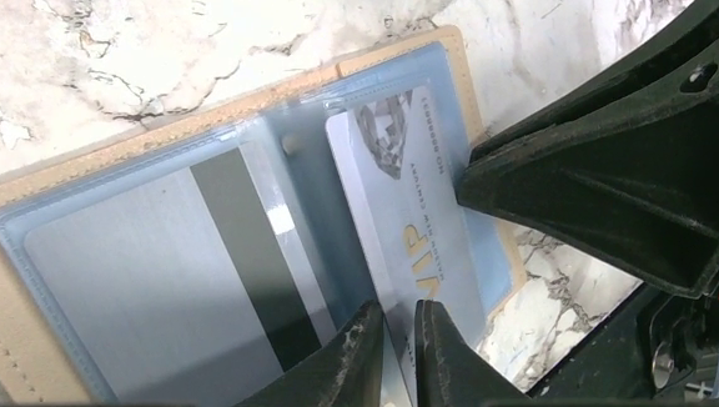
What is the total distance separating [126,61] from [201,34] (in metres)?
0.019

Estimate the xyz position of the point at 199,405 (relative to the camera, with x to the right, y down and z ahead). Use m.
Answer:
(-0.039, 0.049, 0.133)

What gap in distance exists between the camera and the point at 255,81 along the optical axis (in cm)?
14.6

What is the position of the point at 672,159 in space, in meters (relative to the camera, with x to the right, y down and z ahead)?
(0.086, -0.013, 0.140)

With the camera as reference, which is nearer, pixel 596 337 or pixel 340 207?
pixel 340 207

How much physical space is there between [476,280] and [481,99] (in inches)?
2.67

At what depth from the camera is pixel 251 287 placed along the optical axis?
0.464 ft

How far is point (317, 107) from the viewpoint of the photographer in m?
0.155

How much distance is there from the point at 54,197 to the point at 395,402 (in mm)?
116

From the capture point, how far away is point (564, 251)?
0.806 feet

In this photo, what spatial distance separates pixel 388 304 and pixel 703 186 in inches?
3.75

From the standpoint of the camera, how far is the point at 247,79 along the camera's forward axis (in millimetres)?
145

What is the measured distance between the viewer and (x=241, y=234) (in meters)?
0.140

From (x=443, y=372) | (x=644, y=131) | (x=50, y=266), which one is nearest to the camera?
(x=443, y=372)

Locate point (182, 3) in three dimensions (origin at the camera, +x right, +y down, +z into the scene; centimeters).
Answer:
(-4.0, -4.6, 13.5)

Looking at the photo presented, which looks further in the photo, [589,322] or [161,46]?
[589,322]

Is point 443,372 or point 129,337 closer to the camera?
point 443,372

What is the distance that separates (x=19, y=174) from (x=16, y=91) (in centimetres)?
1.6

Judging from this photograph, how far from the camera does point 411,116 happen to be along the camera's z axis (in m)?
0.170

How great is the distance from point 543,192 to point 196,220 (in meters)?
0.101

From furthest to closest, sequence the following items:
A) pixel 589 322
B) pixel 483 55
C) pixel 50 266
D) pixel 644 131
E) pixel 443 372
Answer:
pixel 589 322 → pixel 483 55 → pixel 644 131 → pixel 50 266 → pixel 443 372

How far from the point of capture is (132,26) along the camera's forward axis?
128mm

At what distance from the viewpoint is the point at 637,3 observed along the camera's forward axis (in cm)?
28.1
